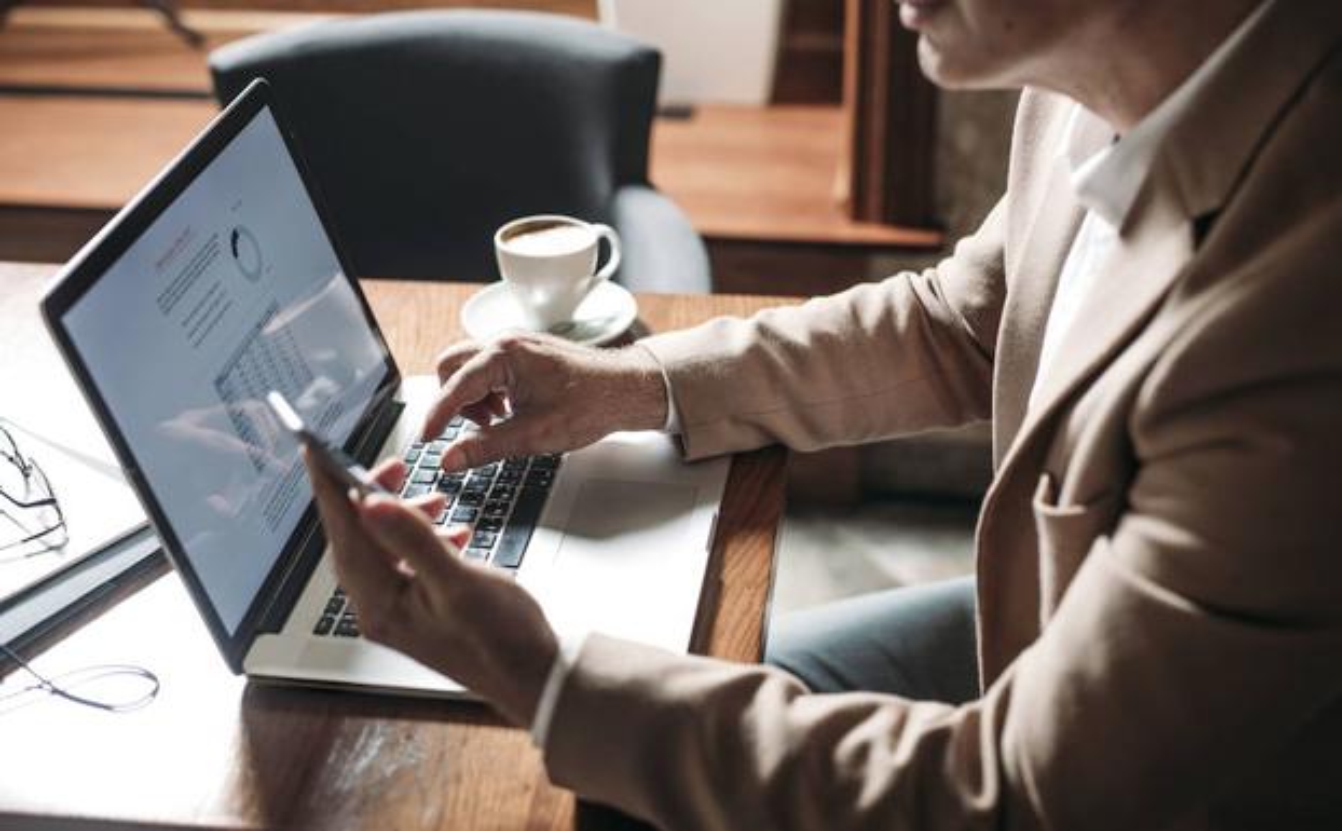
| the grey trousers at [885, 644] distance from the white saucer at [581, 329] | 0.34 meters |
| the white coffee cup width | 0.09 meters |
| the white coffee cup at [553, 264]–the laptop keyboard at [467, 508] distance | 0.24 meters |
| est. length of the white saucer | 0.14 meters |
